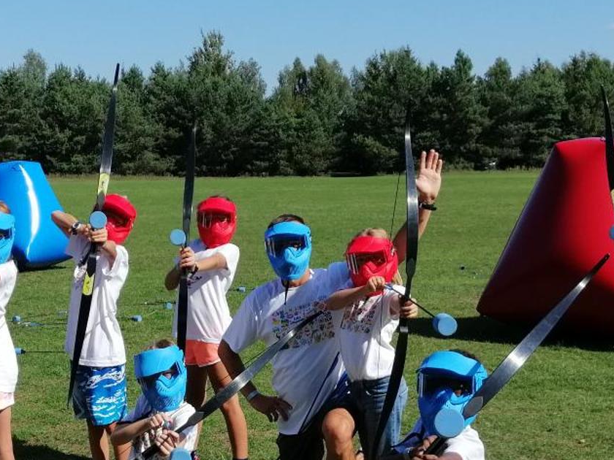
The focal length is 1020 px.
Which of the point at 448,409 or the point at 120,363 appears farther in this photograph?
the point at 120,363

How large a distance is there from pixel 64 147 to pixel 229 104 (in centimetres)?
1113

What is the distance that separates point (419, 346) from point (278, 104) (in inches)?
2190

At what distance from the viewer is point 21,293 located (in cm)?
1574

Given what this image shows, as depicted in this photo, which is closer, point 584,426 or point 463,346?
point 584,426

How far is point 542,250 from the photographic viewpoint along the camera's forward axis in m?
12.2

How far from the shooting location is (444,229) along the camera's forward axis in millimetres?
25675

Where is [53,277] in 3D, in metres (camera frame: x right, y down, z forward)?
(-4.39, 0.82, 17.34)

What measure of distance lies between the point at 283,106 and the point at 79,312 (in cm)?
6150

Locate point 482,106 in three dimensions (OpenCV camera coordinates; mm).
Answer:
(10579, -7411, 64501)

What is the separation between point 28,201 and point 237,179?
42.7 metres

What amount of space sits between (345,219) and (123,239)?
21.7 meters

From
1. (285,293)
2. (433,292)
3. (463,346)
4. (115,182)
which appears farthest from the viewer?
(115,182)

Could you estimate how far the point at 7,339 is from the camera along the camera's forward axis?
6.06 m

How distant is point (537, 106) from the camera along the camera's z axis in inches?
2583

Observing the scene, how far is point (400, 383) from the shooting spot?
222 inches

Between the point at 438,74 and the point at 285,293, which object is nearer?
the point at 285,293

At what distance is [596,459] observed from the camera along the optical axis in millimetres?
7807

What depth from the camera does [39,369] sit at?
10516 millimetres

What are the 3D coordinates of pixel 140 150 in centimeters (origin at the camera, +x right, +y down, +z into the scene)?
(-1068, -507, 6520)

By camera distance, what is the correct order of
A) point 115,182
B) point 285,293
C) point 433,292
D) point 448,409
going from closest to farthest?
1. point 448,409
2. point 285,293
3. point 433,292
4. point 115,182

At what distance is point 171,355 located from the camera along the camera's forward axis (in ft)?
17.3

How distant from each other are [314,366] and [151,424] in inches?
53.9
